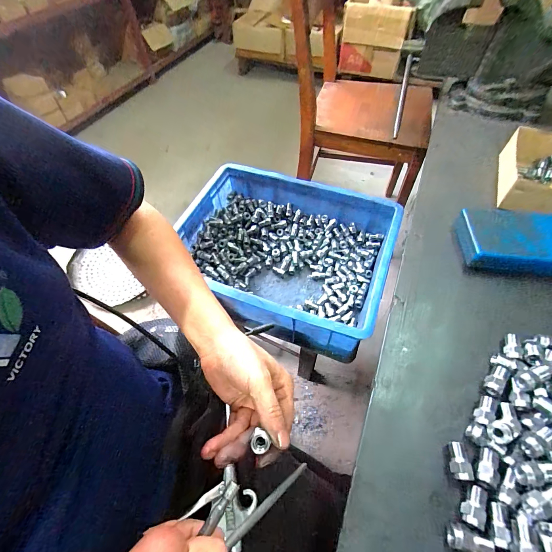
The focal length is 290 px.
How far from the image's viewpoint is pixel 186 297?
306mm

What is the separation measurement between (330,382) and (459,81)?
0.838 metres

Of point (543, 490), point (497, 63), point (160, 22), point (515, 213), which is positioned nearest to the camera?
point (543, 490)

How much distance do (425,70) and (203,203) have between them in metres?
0.595

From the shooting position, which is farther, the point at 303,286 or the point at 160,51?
the point at 160,51

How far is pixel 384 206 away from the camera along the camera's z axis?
579 mm

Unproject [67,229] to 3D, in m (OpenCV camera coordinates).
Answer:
(-0.206, -0.046, 0.287)

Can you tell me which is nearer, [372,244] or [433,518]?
[433,518]

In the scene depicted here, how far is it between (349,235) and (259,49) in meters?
2.249

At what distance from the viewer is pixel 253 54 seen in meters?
2.251

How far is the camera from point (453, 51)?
616mm

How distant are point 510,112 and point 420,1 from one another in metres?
1.551

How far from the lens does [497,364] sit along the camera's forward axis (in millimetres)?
305

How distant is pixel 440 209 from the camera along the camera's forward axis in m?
0.469

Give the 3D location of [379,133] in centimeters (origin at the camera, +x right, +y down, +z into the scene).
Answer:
(28.9, -39.8, 81.2)

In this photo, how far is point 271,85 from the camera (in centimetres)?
240.2

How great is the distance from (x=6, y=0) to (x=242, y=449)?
215.0 cm

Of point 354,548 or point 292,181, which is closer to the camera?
point 354,548

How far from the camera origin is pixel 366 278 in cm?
61.0

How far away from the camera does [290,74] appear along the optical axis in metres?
2.245

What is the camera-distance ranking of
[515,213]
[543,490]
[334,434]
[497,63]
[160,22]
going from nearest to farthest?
[543,490], [515,213], [497,63], [334,434], [160,22]

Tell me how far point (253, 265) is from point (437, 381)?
423 mm

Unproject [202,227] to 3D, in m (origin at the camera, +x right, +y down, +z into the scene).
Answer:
(-0.160, -0.105, 0.629)
